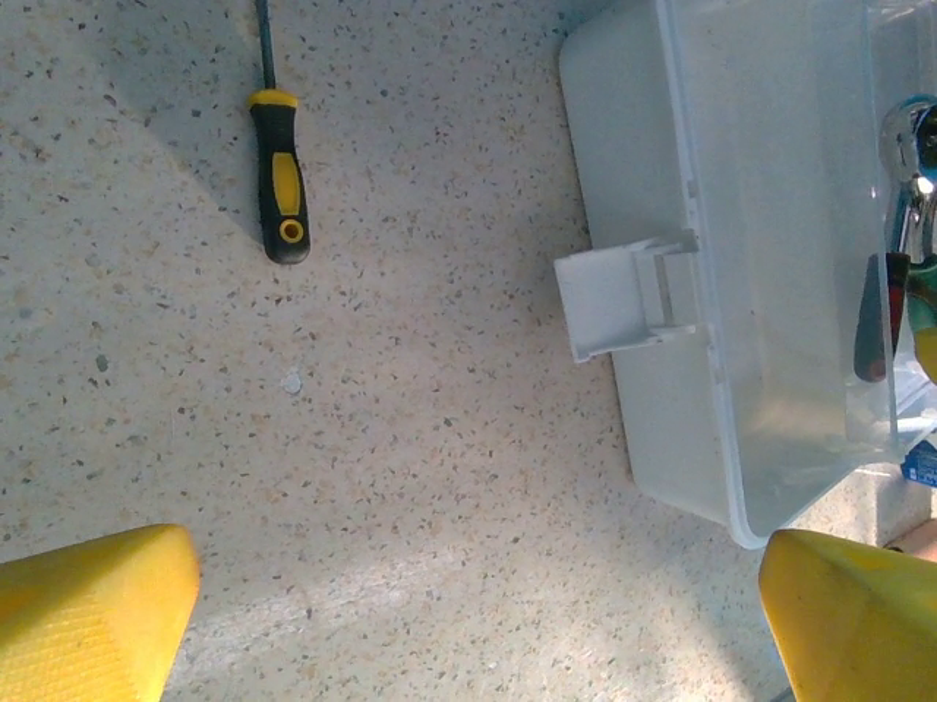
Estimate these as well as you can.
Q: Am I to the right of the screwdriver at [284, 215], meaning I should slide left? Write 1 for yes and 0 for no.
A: 1
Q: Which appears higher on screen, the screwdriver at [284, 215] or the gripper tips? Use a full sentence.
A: In the photo, the screwdriver at [284, 215] appears higher than the gripper tips.
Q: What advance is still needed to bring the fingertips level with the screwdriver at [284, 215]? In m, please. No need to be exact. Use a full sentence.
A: Measured along the approach axis, the fingertips are short of the screwdriver at [284, 215] by 0.13 m.
